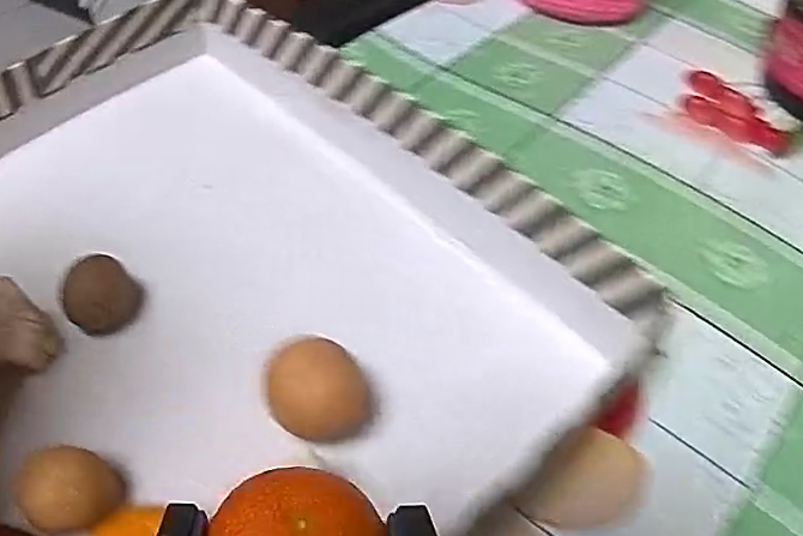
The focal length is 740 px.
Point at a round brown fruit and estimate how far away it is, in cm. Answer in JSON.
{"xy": [315, 384], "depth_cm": 18.3}
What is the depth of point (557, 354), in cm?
20.7
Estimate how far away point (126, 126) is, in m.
0.28
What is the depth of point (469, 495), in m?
0.18
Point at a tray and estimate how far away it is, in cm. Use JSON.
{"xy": [195, 140], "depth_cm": 27.2}
